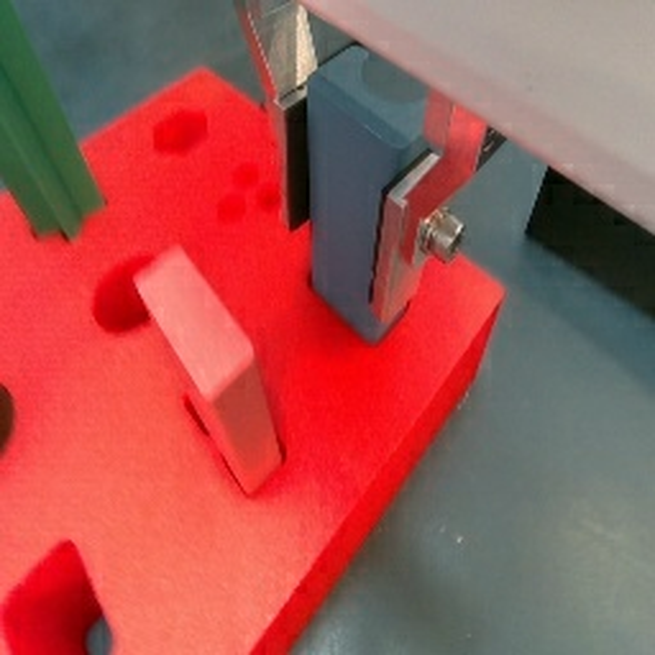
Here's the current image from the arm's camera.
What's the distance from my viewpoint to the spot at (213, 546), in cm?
13cm.

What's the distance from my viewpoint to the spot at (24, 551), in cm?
13cm.

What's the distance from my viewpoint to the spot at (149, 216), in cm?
20cm.

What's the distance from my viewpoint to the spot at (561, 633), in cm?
15cm.

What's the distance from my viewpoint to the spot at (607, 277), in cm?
23cm.

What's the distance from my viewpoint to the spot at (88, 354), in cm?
17cm.

